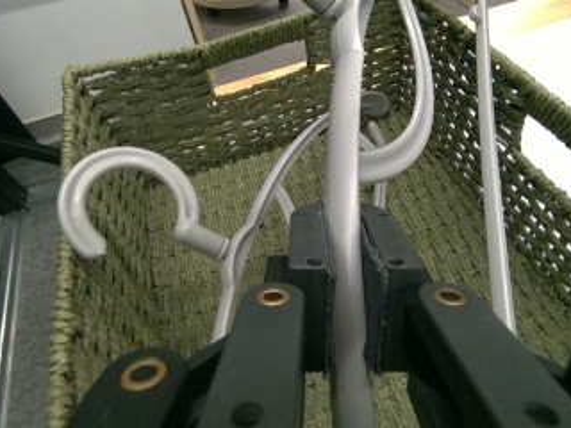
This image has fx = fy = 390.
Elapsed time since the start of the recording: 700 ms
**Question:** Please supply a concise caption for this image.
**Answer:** Gripper at a grey hanger above a woven basket

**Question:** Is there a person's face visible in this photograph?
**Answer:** No, there is no person's face visible in the photograph.

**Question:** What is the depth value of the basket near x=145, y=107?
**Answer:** 0.298 m

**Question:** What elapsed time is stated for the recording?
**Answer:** The stated elapsed time is 700 ms.

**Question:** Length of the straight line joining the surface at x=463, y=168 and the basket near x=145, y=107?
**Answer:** 0.250 m

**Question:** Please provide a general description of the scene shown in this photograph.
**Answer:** The photograph looks down into a green woven basket that contains light grey hangers with curved hooks. A dark gripper with brass-coloured fittings extends from the bottom of the view, and its jaws are positioned on either side of one of the hangers.

